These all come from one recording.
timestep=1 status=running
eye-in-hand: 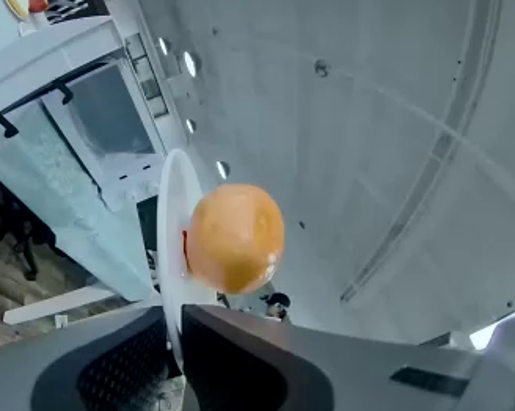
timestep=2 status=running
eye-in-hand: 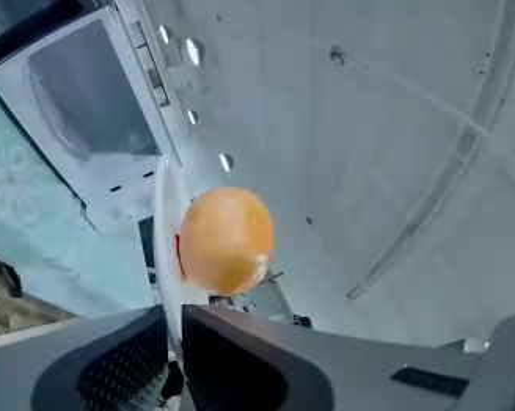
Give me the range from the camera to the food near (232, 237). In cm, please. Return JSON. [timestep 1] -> {"result_cm": 13.7}
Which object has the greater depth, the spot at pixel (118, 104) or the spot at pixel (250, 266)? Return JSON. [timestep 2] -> {"result": "spot at pixel (118, 104)"}
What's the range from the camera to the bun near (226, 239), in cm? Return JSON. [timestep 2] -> {"result_cm": 13.5}
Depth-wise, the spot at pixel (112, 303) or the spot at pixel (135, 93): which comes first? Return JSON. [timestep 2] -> {"result": "spot at pixel (135, 93)"}
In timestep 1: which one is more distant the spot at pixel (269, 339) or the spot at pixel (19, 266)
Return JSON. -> {"result": "spot at pixel (19, 266)"}
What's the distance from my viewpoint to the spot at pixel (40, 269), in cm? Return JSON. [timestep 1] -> {"result_cm": 99.2}
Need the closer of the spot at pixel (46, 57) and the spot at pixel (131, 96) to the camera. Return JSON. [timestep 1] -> {"result": "spot at pixel (46, 57)"}
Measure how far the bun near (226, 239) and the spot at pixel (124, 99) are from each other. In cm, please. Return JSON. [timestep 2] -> {"result_cm": 37.1}
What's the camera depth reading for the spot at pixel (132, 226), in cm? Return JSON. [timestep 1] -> {"result_cm": 89.0}
